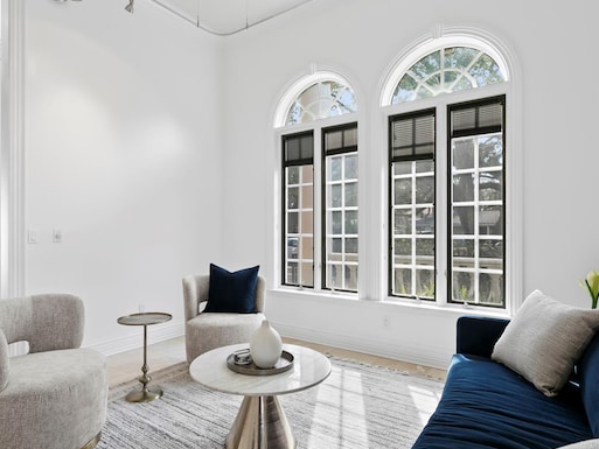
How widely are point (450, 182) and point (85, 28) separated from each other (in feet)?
11.8

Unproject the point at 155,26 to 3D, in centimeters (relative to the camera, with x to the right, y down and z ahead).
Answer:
(-153, -211, 435)

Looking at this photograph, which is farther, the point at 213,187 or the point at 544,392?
the point at 213,187

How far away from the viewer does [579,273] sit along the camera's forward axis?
314cm

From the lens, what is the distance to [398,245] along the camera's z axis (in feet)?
13.4

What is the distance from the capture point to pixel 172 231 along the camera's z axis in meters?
4.54

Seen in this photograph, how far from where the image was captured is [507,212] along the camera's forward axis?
345 centimetres

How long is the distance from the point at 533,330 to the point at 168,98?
159 inches

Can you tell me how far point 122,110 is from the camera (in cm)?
403

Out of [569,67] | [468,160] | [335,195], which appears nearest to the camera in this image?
[569,67]

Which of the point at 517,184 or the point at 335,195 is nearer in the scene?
the point at 517,184

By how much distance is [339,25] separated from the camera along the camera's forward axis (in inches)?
168

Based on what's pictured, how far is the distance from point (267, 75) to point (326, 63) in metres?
0.79

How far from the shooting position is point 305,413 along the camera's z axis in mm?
2649

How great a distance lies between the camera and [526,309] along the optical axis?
228 centimetres

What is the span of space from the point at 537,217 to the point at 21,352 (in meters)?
4.28

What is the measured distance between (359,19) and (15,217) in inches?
142

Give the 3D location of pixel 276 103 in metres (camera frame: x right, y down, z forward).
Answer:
(-0.27, -1.39, 4.73)

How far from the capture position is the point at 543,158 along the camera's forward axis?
327cm

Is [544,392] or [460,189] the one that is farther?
[460,189]

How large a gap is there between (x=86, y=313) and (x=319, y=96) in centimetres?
326

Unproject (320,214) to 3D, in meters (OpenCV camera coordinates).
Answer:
(0.23, -0.11, 4.55)

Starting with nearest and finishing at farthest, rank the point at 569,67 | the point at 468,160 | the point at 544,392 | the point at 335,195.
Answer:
1. the point at 544,392
2. the point at 569,67
3. the point at 468,160
4. the point at 335,195
